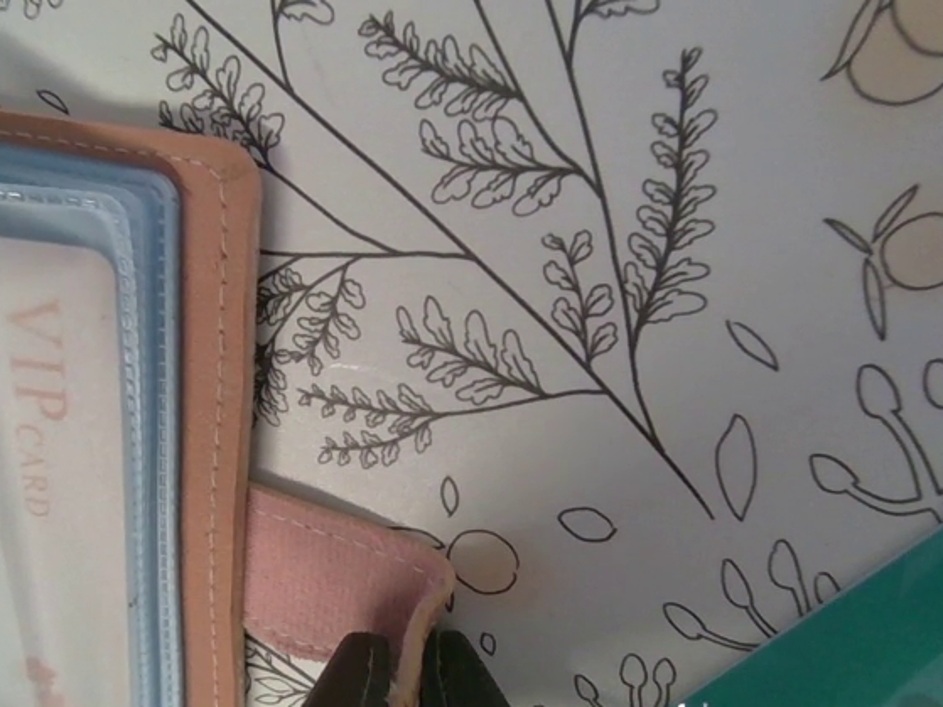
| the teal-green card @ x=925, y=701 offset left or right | 0.055 m to the right |
